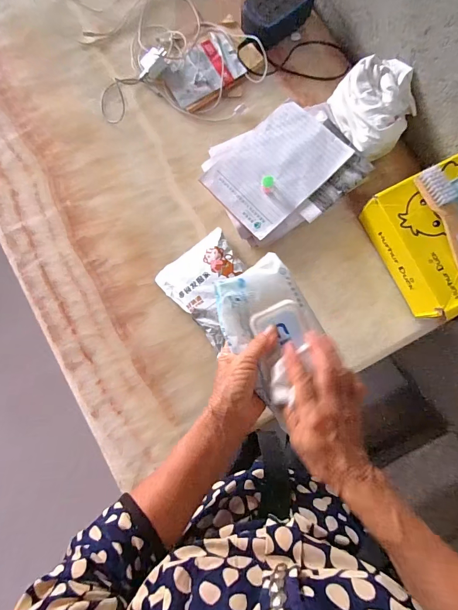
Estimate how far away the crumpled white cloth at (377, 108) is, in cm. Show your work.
Edges: (410, 66), (350, 143)
Actual size ≈ 20.0 cm
Apparent size = √((410 - 350)² + (143 - 66)²) = 98 px
Focal length ≈ 340 px
Distance = focal length × actual size / apparent size = 340 × 20.0 / 98 = 69.4 cm
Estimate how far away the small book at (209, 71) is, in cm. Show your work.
Edges: (172, 96), (236, 48)
Actual size ≈ 17.9 cm
Apparent size = √((236 - 172)² + (96 - 48)²) = 80 px
Distance = focal length × actual size / apparent size = 340 × 17.9 / 80 = 76.1 cm
